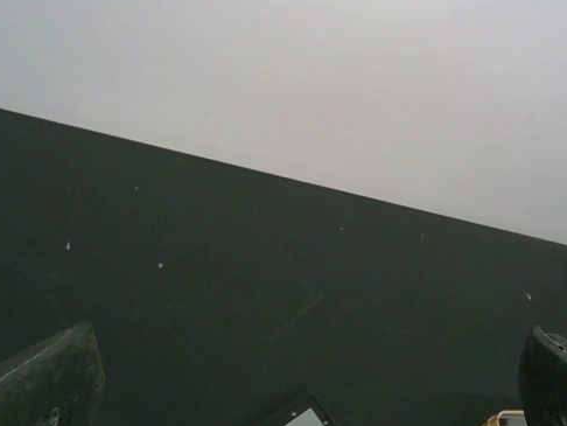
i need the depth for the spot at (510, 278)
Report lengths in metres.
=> 0.667
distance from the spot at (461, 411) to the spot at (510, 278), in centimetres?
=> 28.5
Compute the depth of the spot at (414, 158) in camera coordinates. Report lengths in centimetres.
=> 67.8
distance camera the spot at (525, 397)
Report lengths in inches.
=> 3.6
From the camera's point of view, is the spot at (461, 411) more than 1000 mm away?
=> Nope.
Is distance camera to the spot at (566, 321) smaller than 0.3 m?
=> Nope.
